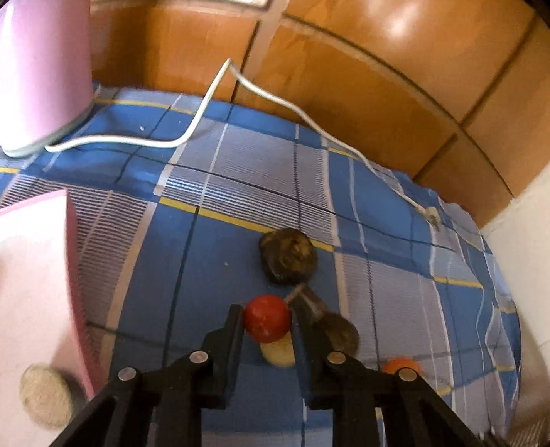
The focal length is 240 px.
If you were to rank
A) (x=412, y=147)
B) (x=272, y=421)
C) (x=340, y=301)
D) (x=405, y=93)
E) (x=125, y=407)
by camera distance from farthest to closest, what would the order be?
(x=412, y=147)
(x=405, y=93)
(x=340, y=301)
(x=272, y=421)
(x=125, y=407)

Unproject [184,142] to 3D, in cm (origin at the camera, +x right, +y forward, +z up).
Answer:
(-9.5, 23.2, 8.9)

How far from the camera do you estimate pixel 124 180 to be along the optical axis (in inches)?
6.84

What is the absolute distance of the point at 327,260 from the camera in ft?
0.696

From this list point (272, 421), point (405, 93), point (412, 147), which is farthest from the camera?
point (412, 147)

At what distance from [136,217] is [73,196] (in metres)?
0.068

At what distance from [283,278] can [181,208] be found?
3.86 inches

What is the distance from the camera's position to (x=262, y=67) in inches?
11.56

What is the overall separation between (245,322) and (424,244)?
0.924 ft

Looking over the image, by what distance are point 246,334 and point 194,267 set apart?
59 millimetres

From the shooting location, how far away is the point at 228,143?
0.257 metres

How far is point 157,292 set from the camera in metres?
0.136

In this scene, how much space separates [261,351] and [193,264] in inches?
2.97

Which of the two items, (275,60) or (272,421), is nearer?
(272,421)

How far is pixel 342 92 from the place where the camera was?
31.9cm

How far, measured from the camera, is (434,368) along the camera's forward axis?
182mm

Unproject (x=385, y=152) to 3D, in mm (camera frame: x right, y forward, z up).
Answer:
(206, 396, 137)

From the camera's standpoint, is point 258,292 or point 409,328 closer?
point 258,292

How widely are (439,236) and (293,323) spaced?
302 millimetres

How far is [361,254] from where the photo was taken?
0.235m

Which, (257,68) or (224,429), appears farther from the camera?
(257,68)

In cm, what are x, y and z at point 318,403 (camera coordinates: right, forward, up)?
(1.5, 6.1, -5.8)

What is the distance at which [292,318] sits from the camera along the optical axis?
0.107m
